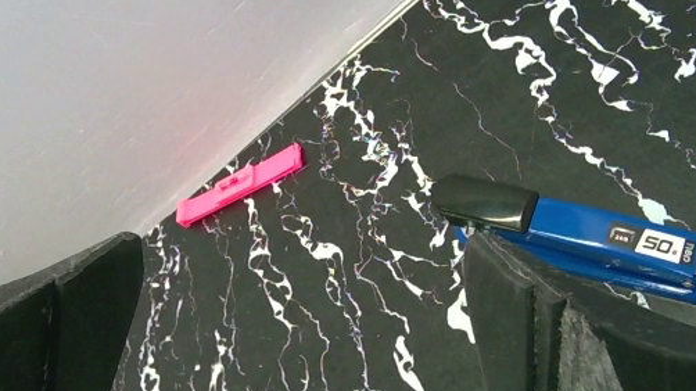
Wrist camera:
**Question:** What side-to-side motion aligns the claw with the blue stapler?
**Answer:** 14.6 centimeters right

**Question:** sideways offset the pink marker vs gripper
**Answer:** 7.5 centimeters left

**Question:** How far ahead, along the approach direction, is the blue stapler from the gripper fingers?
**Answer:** 7.2 centimeters

